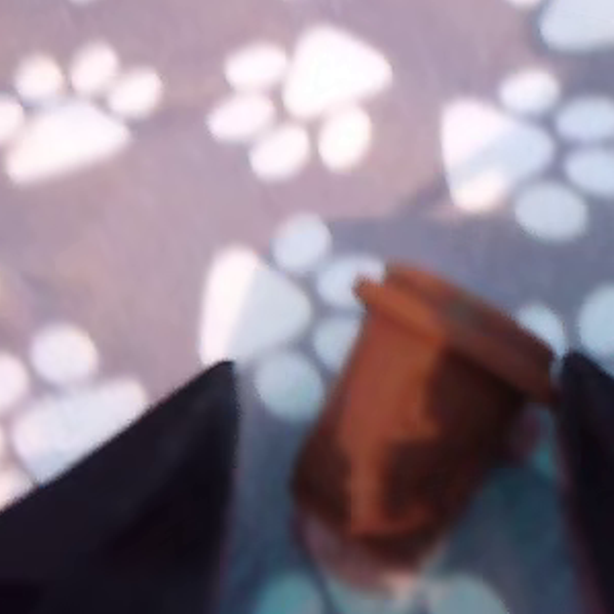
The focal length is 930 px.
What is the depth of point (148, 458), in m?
0.101
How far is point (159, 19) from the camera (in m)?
0.185
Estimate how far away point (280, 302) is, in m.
0.149
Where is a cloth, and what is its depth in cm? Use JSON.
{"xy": [157, 9], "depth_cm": 18.6}
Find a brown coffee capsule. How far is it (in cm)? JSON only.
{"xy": [440, 376], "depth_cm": 11.6}
